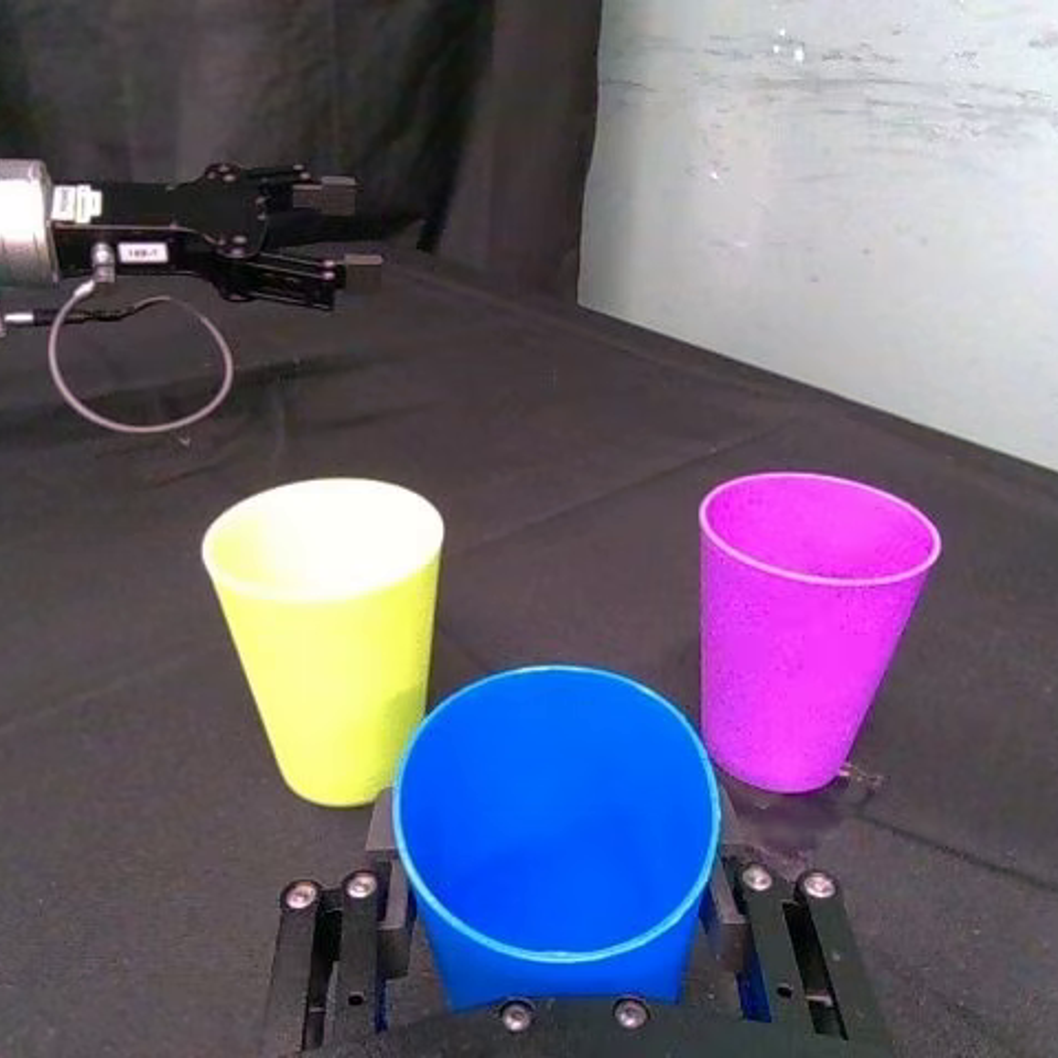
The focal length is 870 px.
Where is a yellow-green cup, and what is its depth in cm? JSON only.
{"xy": [325, 631], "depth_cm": 21.1}
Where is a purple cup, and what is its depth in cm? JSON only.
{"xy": [814, 627], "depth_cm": 21.9}
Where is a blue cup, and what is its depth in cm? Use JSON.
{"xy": [556, 829], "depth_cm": 18.6}
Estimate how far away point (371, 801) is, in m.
0.259
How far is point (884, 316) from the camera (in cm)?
77.5
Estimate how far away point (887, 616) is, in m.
0.219
